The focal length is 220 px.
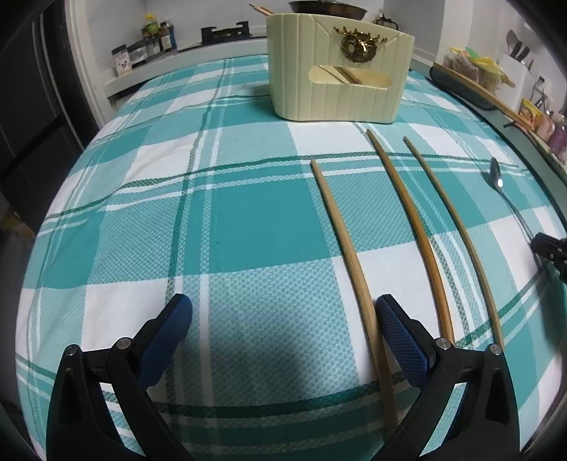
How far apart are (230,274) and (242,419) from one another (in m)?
0.080

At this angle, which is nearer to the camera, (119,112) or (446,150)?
(446,150)

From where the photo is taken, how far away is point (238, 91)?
286mm

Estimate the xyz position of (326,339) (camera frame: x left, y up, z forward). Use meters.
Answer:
(-0.022, -0.052, 0.099)

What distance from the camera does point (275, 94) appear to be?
20.6 cm

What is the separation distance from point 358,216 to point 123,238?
0.568ft

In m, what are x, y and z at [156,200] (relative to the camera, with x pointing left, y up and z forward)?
(0.101, 0.028, 0.155)

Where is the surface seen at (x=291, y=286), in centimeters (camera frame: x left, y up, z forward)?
(-0.5, -2.8, 11.6)

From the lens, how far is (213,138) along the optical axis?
0.202 metres

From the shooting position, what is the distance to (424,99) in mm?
314

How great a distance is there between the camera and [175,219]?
5.66 inches

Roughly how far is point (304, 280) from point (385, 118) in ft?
0.738

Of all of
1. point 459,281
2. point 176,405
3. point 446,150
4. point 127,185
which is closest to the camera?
point 176,405

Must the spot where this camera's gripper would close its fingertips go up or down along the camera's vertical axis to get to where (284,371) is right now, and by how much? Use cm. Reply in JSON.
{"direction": "down", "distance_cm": 3.1}

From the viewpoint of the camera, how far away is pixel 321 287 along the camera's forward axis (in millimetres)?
115

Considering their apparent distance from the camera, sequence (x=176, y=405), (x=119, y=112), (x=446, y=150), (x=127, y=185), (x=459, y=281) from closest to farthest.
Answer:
(x=176, y=405)
(x=459, y=281)
(x=127, y=185)
(x=446, y=150)
(x=119, y=112)

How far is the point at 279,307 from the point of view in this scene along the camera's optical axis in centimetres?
10.9

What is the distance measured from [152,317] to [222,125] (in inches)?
8.12

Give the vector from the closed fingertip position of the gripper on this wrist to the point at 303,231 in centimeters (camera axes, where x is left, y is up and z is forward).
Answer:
(-1.4, 3.7, 0.6)

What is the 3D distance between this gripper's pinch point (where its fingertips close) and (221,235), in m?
0.051

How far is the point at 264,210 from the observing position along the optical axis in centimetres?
14.7

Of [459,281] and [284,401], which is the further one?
[459,281]

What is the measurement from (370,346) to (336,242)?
0.213 ft

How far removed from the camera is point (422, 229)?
0.128 meters

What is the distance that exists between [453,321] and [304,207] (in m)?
0.126

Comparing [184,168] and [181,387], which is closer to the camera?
[181,387]

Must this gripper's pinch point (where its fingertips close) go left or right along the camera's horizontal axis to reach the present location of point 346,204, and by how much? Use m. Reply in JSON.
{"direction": "right", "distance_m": 0.046}
